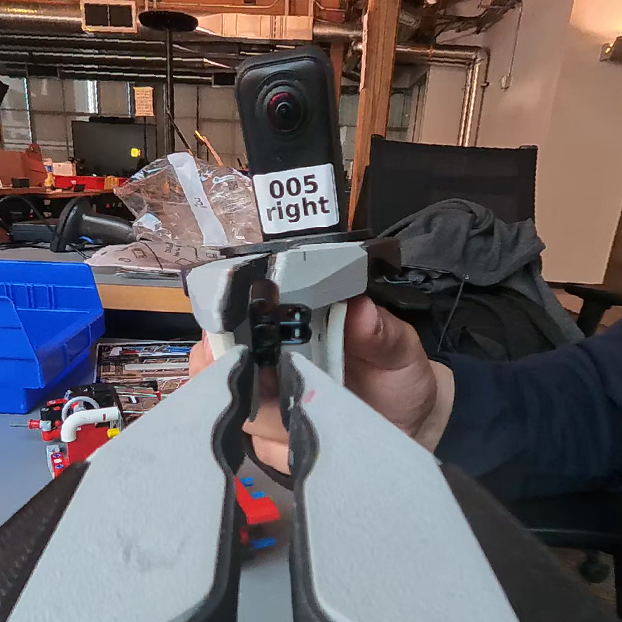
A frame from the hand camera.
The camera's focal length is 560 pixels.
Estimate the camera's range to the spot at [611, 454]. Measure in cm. 38.8
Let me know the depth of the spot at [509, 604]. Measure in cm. 6.8
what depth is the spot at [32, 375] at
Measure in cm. 43.8
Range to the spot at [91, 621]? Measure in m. 0.061
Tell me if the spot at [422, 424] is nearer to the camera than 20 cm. no
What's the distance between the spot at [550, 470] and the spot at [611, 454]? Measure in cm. 4.4
